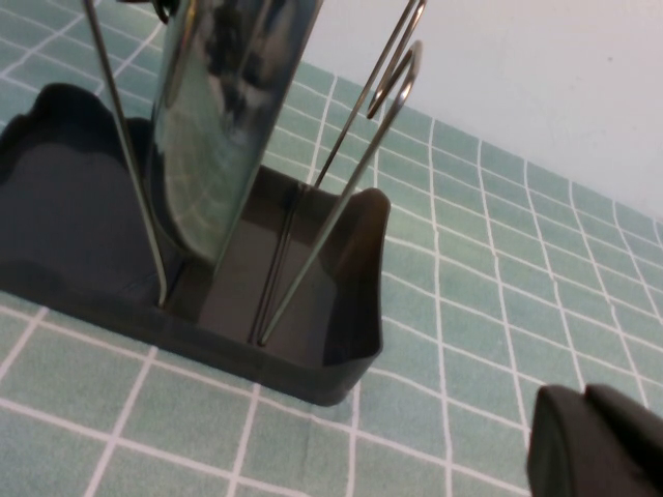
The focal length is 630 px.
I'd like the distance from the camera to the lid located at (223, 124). 7.5 inches
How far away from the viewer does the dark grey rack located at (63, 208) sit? 12.7 inches
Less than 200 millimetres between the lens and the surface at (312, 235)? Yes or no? no
